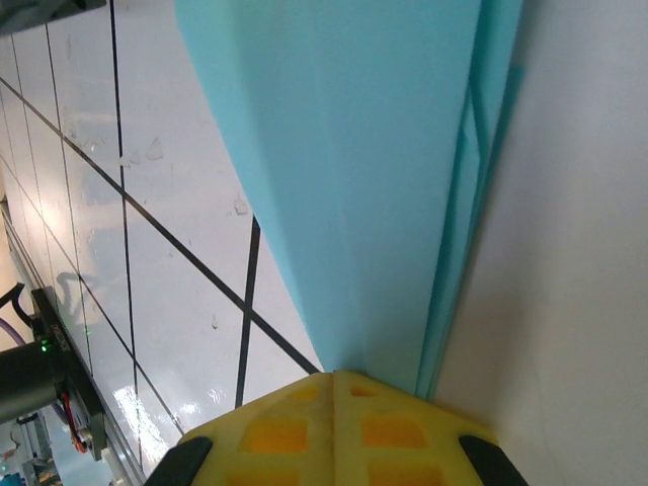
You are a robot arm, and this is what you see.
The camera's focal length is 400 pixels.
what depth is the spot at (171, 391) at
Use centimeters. Maybe 18.8cm.
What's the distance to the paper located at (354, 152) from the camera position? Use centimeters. Its depth is about 7.6cm.
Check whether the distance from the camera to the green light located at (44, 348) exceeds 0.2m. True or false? True
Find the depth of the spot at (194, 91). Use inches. 4.6in from the camera.
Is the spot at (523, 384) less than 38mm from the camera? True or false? False
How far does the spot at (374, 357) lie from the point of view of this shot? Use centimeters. 8.5cm, roughly.
